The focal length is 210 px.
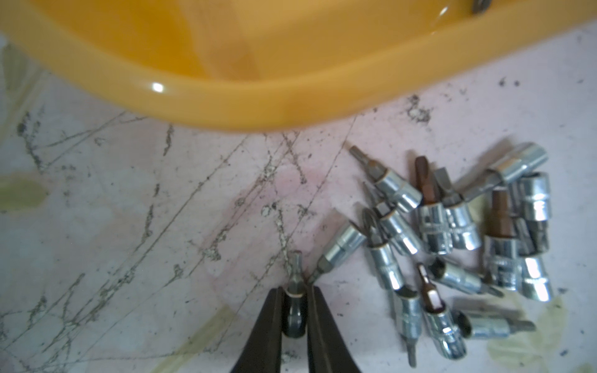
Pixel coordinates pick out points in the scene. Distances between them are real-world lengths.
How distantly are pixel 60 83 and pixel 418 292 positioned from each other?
183 millimetres

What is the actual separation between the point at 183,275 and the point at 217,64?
90mm

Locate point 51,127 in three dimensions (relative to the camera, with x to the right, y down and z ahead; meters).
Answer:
(-0.109, -0.023, 0.093)

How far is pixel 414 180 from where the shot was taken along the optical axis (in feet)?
0.308

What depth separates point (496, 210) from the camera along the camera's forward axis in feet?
0.297

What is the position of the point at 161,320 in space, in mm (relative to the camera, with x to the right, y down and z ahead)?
(-62, 61, 99)

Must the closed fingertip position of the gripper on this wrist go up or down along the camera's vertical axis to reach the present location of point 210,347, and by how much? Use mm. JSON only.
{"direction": "down", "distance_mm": 23}

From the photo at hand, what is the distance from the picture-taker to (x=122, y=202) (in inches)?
3.76

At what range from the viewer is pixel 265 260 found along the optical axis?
97 millimetres

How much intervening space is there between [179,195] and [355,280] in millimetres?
88

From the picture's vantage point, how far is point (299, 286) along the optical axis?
0.090 m

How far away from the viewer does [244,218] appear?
96 mm

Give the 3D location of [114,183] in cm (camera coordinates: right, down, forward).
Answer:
(-8.2, 0.1, 9.5)

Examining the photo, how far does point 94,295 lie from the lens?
0.098 metres

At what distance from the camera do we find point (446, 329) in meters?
0.088

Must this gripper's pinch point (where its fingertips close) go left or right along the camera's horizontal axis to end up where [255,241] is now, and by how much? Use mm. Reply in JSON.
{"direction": "left", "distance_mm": 18}

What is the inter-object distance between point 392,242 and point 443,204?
0.087ft

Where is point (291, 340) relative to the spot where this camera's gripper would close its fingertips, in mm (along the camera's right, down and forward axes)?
(-2, 20, 3)

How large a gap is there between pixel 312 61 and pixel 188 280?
0.107 metres

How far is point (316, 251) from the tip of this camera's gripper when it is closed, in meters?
0.023

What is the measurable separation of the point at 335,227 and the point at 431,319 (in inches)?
2.15

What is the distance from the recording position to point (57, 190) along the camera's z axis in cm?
9.5
